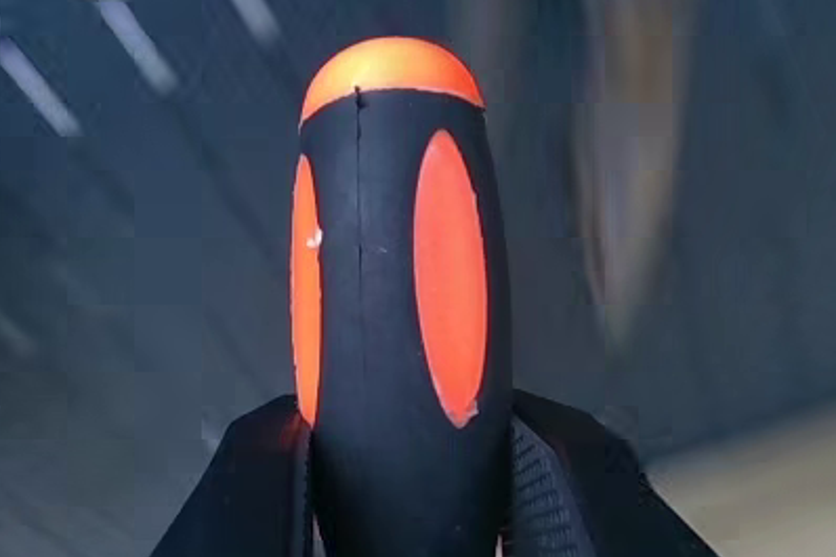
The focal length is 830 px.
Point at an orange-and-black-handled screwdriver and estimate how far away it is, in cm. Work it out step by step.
Position in the image: (400, 265)
Edges: (315, 442), (508, 436)
Span in the image = sqrt((508 - 315)^2 + (442 - 436)^2) = 193 px
Real span ≈ 2.0 cm
Depth = focal length * real span / span in the image = 830 * 2.0 / 193 = 8.6 cm
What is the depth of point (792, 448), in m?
0.26
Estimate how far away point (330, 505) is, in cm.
8.4
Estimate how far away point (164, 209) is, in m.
0.19
